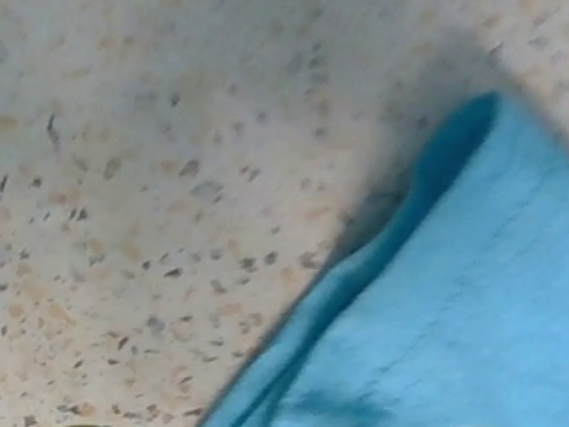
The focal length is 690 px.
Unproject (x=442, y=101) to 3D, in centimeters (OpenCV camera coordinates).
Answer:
(3.2, -2.3, 14.3)

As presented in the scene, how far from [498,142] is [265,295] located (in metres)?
0.057

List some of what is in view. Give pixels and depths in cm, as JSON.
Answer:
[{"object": "blue cloth", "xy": [550, 319], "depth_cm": 15.3}]

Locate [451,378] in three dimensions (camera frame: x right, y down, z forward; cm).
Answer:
(3.6, 3.5, 14.9)

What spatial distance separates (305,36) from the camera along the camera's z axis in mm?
136

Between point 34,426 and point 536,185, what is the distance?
11.4 cm

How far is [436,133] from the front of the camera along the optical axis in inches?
5.64

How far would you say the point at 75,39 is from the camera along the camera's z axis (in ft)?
0.417

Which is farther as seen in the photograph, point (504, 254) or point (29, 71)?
point (504, 254)

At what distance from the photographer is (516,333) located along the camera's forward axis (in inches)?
5.98

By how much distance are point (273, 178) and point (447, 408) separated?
0.063 metres

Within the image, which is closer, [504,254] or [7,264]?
[7,264]

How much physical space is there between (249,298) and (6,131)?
0.186 ft

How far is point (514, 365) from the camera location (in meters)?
0.153

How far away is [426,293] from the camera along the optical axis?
0.478ft

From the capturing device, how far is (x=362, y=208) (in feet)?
0.466

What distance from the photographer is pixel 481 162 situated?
0.469ft
